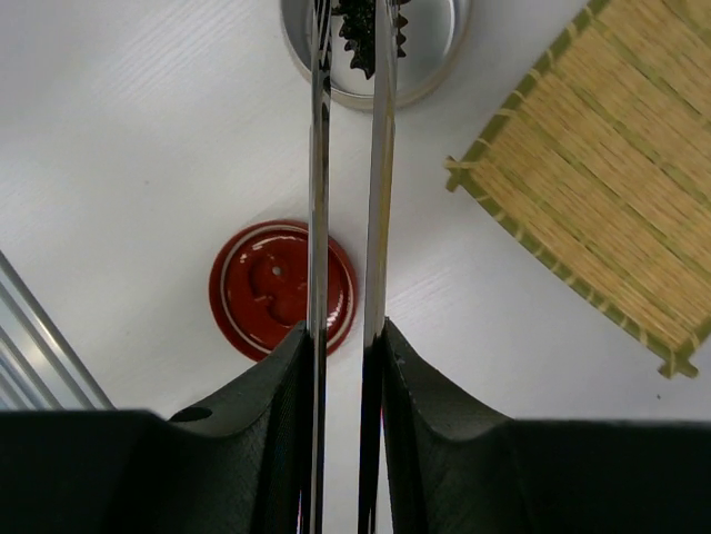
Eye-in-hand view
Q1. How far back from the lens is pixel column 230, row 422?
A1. 0.067 metres

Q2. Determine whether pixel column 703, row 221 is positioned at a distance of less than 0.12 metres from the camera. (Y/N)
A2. N

